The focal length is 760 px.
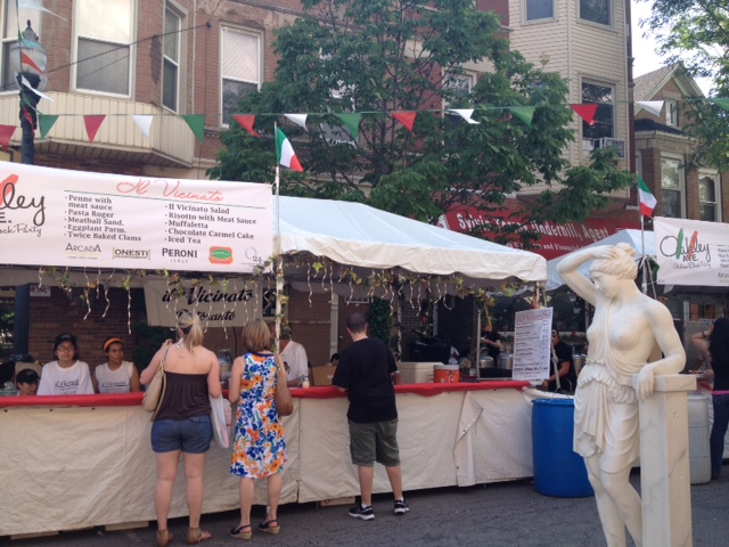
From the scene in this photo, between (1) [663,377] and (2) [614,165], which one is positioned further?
(2) [614,165]

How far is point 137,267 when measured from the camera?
643cm

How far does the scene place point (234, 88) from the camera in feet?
50.4

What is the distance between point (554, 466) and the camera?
7695 mm

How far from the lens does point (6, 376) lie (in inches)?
332

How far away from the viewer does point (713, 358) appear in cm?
895

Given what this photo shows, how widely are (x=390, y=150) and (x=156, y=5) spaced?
16.1 feet

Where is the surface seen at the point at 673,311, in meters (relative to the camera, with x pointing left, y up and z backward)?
(-8.42, -1.04, -20.72)

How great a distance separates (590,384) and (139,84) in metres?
10.5

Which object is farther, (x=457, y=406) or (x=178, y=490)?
(x=457, y=406)

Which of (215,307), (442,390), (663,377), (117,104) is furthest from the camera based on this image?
(117,104)

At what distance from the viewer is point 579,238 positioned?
18500 mm

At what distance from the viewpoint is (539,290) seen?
28.6 ft

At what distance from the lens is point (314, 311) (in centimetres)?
1538

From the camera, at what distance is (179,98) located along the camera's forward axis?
1469cm

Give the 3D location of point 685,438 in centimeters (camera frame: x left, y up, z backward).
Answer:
(-192, -98, -455)

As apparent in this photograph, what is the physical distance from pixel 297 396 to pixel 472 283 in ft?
10.1

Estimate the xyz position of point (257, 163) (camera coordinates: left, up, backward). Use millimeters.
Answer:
(1695, 1750, -12117)

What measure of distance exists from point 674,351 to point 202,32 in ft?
40.9

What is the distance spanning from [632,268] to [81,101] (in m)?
10.0

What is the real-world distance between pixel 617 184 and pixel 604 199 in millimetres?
383

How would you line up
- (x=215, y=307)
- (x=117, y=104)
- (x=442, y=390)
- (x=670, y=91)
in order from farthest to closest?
(x=670, y=91), (x=117, y=104), (x=215, y=307), (x=442, y=390)

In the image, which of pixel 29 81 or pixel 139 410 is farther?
pixel 29 81
